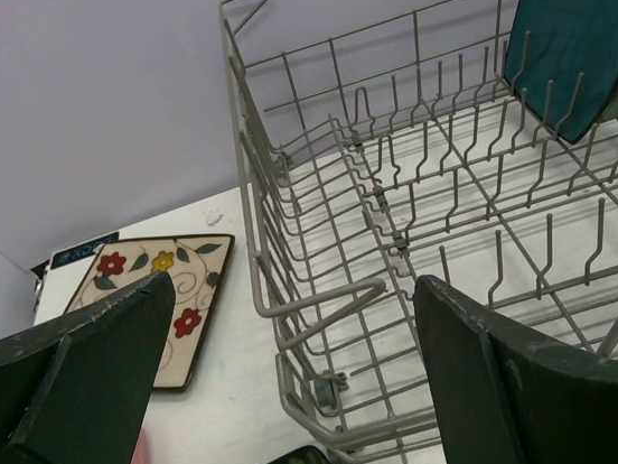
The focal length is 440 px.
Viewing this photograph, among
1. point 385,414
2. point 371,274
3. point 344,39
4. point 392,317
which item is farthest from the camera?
point 344,39

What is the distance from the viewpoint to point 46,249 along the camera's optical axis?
0.68 m

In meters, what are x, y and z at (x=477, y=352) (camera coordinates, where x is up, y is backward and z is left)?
(-0.026, -0.093, -0.036)

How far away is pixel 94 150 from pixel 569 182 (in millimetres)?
589

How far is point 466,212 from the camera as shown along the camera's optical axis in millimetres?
497

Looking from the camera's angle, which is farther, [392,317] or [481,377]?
[392,317]

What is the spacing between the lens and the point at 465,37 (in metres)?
0.58

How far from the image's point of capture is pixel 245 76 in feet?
1.85

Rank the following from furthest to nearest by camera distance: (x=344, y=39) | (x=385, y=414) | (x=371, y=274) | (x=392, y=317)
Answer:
(x=344, y=39)
(x=371, y=274)
(x=392, y=317)
(x=385, y=414)

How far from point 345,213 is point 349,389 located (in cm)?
21.9

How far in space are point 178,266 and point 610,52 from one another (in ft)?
1.73

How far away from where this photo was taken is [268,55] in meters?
0.55

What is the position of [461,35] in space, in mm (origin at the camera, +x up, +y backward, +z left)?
(259, -577, -201)

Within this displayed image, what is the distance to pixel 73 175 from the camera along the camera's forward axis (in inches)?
23.81

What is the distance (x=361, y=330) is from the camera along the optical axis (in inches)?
17.19

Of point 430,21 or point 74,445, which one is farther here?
point 430,21

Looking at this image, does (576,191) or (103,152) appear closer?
(576,191)

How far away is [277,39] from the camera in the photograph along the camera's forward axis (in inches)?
21.23

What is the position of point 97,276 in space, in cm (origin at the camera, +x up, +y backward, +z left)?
(-6.1, -59.9, 29.0)

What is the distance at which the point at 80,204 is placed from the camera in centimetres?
63.8

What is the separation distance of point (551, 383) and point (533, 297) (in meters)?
0.38

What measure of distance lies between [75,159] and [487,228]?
53.0 cm

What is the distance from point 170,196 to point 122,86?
0.18 meters
